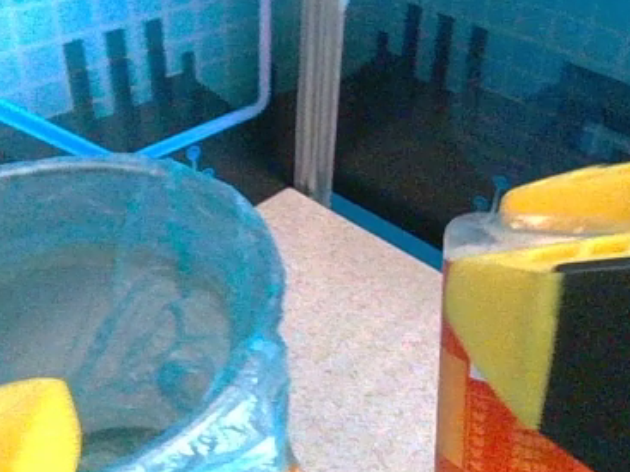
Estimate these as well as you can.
* **depth order the point at (x=610, y=309) vs the bin seen at (x=48, y=313) - farther:** The bin seen at (x=48, y=313)
* **distance from the point at (x=594, y=141) to the orange-labelled bottle seen at (x=529, y=450):** 57 centimetres
* **straight-line distance the bin seen at (x=48, y=313) to the point at (x=610, y=309):** 48 centimetres
* **the orange-labelled bottle seen at (x=529, y=450) depth (from camera):** 16 centimetres
